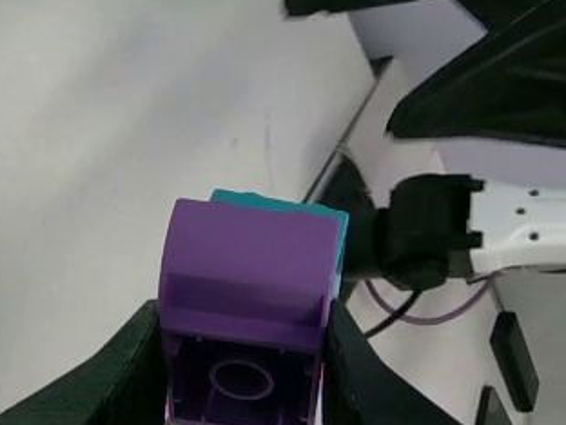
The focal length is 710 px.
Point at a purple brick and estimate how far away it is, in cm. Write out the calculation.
Pixel: (247, 271)
Opposite edges: (159, 306), (323, 330)
Span in the image = sqrt((323 - 159)^2 + (330 - 306)^2) = 166 px
Actual span ≈ 3.0 cm
Distance from the camera = focal length * actual span / span in the image = 710 * 3.0 / 166 = 12.8 cm
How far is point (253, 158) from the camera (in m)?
0.589
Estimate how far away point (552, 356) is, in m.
1.085
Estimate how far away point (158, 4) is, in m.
0.515
